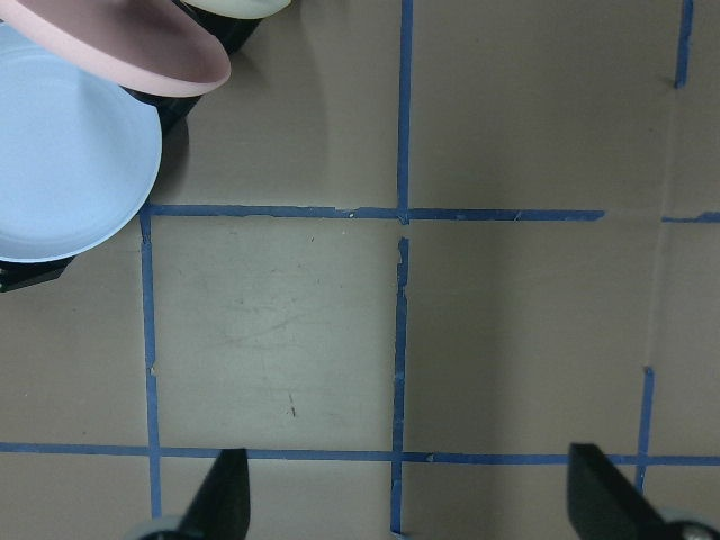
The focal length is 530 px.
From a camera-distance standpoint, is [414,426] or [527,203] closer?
[527,203]

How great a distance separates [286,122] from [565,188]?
0.26 m

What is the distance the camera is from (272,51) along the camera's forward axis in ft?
1.54

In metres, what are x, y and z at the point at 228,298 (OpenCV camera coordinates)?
(-0.136, 0.029, 0.512)

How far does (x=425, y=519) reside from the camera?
0.56 meters

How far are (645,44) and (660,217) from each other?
0.15 meters

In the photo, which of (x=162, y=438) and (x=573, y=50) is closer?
(x=573, y=50)

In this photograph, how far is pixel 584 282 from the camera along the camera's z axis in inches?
19.75

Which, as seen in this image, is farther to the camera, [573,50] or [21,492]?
[21,492]

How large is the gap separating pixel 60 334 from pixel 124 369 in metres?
0.07

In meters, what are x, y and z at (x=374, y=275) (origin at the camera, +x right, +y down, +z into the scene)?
(0.005, 0.006, 0.506)

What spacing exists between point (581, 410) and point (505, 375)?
3.38 inches

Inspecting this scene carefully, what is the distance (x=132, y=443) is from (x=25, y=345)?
0.14m

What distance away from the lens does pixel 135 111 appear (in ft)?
1.53

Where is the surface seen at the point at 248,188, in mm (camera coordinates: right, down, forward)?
(-113, -75, 493)

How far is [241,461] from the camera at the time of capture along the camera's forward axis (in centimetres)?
13.3

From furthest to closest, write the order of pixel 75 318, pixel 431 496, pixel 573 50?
pixel 431 496 → pixel 75 318 → pixel 573 50

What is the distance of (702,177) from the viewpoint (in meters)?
0.48

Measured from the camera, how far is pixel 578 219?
1.611ft

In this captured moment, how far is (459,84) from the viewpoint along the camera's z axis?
474 mm

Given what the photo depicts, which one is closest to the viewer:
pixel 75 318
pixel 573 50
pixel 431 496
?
pixel 573 50

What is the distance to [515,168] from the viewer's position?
1.593ft

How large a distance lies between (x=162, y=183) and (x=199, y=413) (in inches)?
9.10
